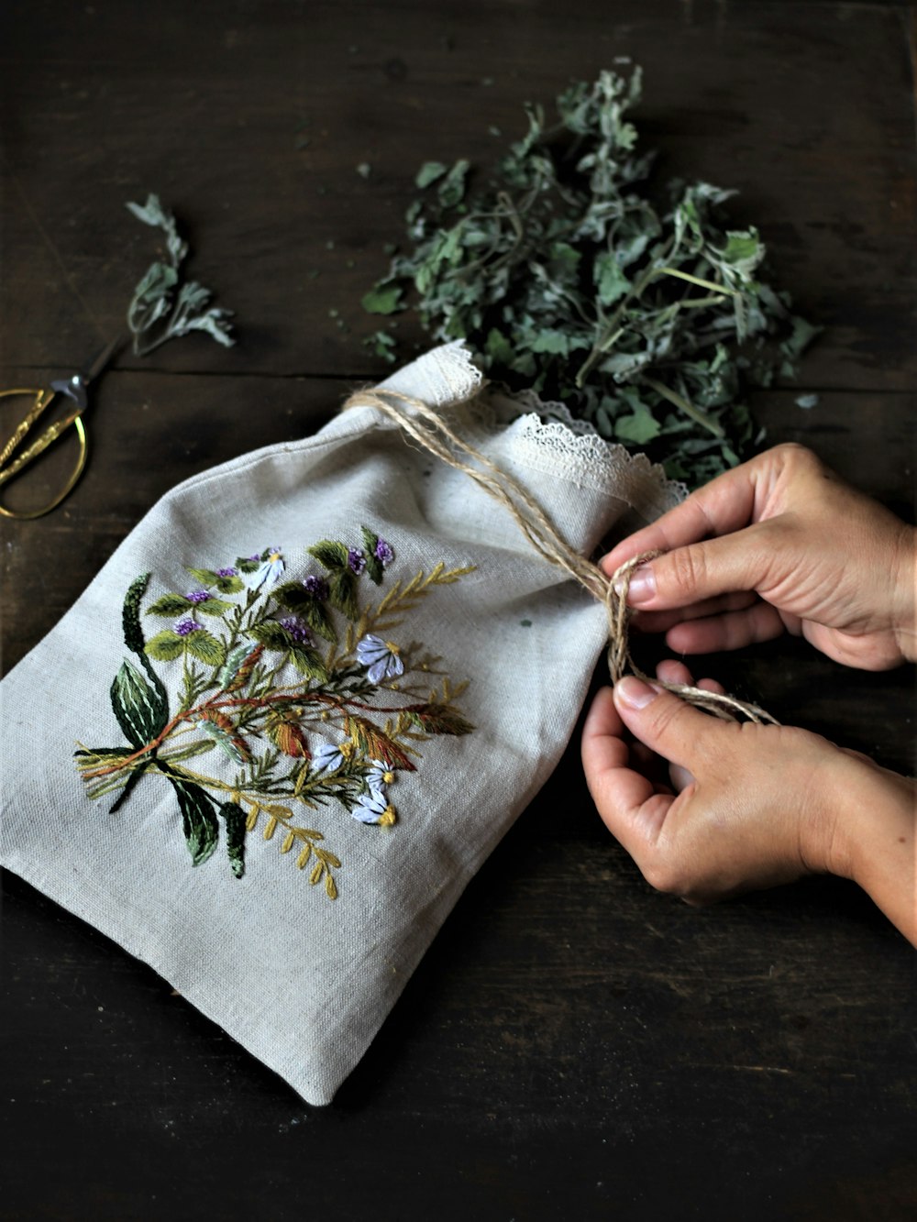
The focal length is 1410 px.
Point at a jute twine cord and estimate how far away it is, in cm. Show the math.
Position in the image: (543, 542)
Endpoints: (374, 388), (774, 721)
Size in pixels = √((774 - 374)² + (721 - 388)²) = 520 px
Physical size ≈ 20.0 cm
Distance from the camera = focal length · physical size / size in pixels = 1410 · 20.0 / 520 = 54.2 cm
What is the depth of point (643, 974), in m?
0.54
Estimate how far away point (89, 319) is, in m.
0.61
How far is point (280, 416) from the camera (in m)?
0.60
